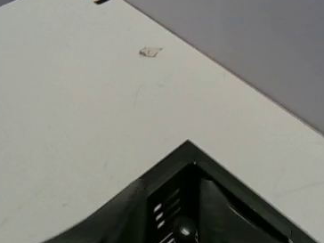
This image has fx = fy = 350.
Assess if the spot at pixel column 246, row 107 is at a larger distance from the camera than the spot at pixel column 9, row 42. Yes or no? No.
From this vantage point, how far off is the spot at pixel column 210, row 103? I need it in cm. A rough figure will do. 42
What's the as-the-crow-flies distance from the spot at pixel column 85, row 111 to the spot at pixel column 156, row 148? I need it in cm. A rough figure will do. 11
Estimate the true distance between the spot at pixel column 279, row 96 and the spot at pixel column 210, row 103. I need it in cm. A rough figure will do. 8
